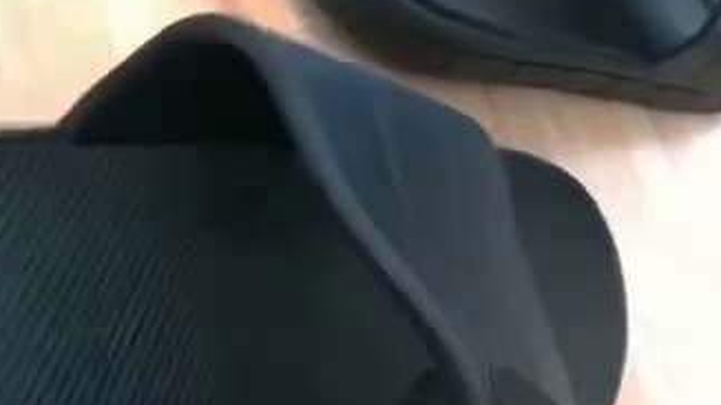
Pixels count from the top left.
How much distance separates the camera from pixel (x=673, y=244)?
27.2 centimeters
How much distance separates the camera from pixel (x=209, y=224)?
15.8 centimeters
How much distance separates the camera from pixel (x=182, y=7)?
20.7 centimeters
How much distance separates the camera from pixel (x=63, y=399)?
13.4 centimeters
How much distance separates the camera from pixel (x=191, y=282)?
15.2 centimeters
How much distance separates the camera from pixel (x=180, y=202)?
15.8 centimeters
